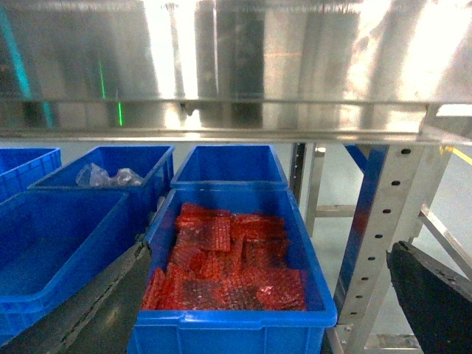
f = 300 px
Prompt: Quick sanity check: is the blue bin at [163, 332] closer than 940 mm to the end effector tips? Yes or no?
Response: Yes.

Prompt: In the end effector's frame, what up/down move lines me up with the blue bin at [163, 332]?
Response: Down: 362 mm.

